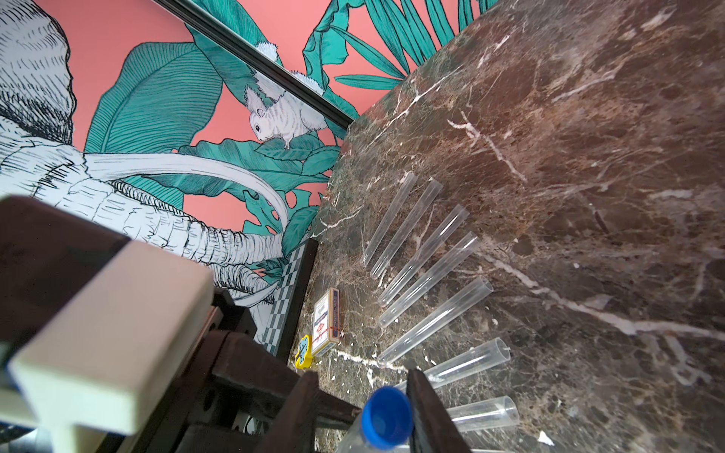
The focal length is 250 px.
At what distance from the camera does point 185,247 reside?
622mm

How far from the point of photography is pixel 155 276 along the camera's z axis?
0.05m

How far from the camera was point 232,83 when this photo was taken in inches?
26.23

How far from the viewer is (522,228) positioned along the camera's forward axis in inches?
8.25

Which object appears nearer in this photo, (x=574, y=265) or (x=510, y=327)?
(x=574, y=265)

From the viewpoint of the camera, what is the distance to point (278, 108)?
72.2cm

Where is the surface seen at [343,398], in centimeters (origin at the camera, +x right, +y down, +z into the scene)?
(-1.9, 19.9, 32.6)

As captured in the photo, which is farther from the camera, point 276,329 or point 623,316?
point 276,329

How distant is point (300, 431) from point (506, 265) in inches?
7.87

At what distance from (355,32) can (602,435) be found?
635 mm

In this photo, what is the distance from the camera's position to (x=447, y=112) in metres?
0.36

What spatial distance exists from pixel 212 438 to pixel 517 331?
0.19 metres

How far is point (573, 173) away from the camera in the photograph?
0.628 feet

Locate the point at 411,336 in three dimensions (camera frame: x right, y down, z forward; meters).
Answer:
(0.054, 0.100, 0.261)

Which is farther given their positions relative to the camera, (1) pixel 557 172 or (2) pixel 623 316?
(1) pixel 557 172

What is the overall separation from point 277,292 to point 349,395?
41.1 cm

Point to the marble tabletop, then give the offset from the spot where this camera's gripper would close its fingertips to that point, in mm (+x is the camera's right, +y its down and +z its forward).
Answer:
(588,117), offset (177, -134, 101)

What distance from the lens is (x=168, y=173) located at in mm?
603
